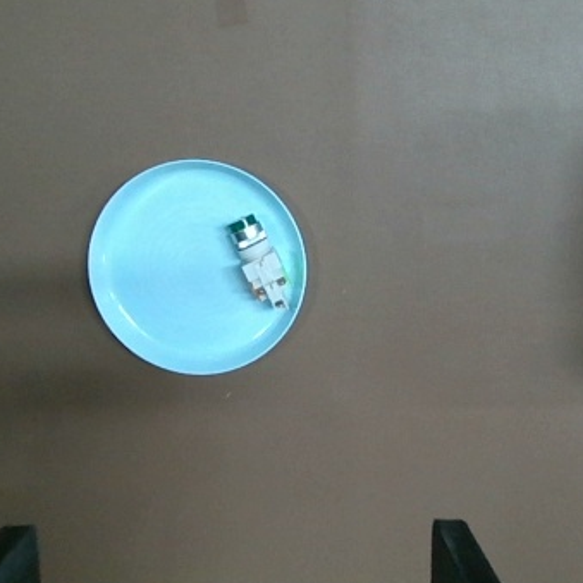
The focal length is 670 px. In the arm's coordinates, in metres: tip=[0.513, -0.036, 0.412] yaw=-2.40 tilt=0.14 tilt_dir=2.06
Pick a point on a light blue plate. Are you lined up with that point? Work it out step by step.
Light blue plate: at (169, 288)
Going straight down, the gripper lands at: (285, 253)
Offset right in the image ≈ -0.101 m
Offset up in the image ≈ -0.029 m
Image right, in the arm's axes = (cos(yaw), sin(yaw)) = (cos(-2.40), sin(-2.40)) = (-0.737, -0.675)
Image up, in the arm's axes = (-sin(yaw), cos(yaw)) = (0.675, -0.737)
Move = offset right · image right + offset up · image up = -0.101 · (-0.737, -0.675) + (-0.029) · (0.675, -0.737) = (0.055, 0.090) m
New position = tip + move = (0.513, -0.036) + (0.055, 0.090) = (0.568, 0.054) m
Length of the move = √(0.055² + 0.090²) = 0.105 m
Lined up (within 0.02 m)? 0.105 ≥ 0.02, so no
